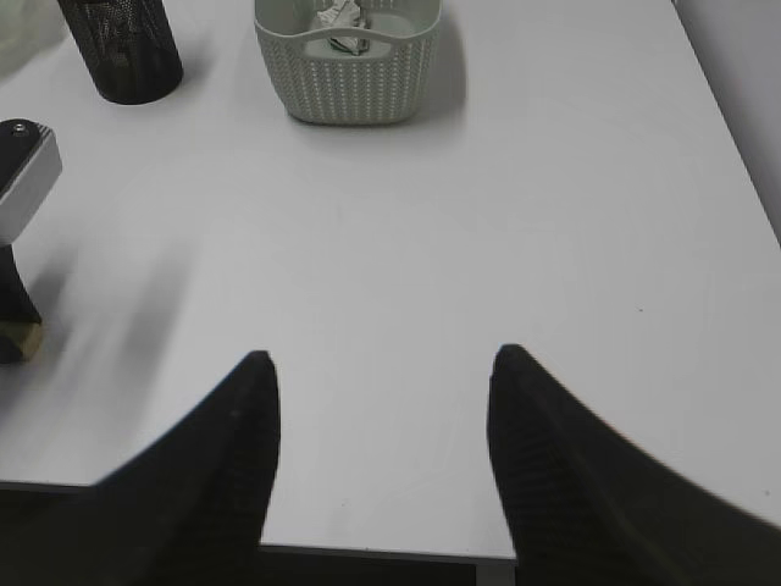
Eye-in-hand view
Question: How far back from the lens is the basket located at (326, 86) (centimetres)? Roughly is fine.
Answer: roughly 47 centimetres

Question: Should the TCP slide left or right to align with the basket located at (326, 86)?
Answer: left

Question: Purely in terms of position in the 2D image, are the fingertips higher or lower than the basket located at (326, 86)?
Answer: lower

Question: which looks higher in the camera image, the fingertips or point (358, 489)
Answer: the fingertips

